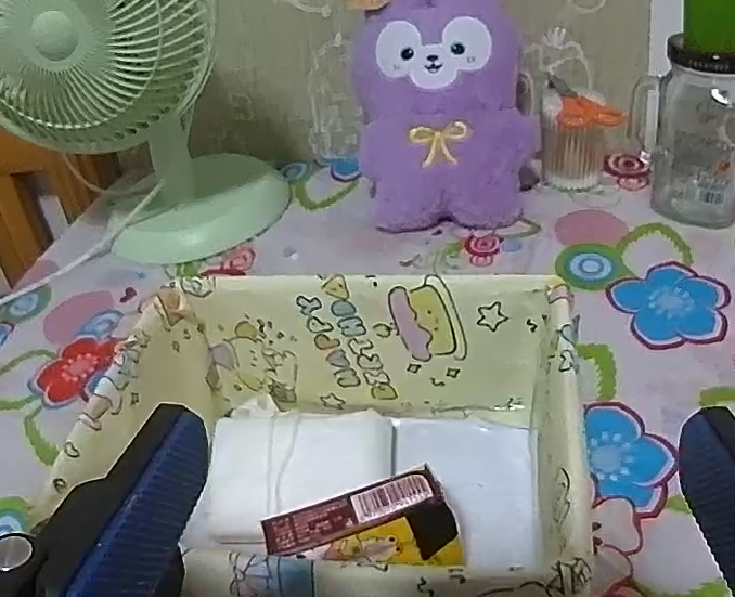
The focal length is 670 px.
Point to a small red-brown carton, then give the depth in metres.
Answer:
(356, 510), 0.252 metres

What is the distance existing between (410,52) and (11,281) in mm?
646

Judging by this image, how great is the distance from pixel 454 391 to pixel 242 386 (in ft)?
0.377

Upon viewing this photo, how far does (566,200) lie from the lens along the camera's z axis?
1.749 ft

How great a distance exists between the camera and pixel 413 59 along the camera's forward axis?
0.492 m

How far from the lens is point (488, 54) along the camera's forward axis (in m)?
0.487

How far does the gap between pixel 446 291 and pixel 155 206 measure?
364 mm

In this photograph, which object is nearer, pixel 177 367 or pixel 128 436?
pixel 128 436

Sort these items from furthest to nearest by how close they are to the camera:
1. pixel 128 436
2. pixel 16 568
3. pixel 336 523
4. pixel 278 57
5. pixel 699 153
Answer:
1. pixel 278 57
2. pixel 699 153
3. pixel 128 436
4. pixel 336 523
5. pixel 16 568

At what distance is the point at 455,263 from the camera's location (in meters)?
0.484

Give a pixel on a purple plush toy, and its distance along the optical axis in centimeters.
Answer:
(435, 120), 48.7 centimeters

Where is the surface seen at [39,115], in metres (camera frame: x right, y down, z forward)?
(-0.242, -0.126, 0.432)

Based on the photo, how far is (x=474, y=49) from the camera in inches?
19.16

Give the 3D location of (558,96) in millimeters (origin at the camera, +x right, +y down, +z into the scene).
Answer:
(162, -171, 534)

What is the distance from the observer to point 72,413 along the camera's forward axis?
16.06 inches

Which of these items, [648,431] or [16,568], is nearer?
[16,568]

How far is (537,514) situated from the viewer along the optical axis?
11.71 inches

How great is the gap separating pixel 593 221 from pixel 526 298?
24.0cm

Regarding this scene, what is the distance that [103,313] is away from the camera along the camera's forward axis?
0.495 metres
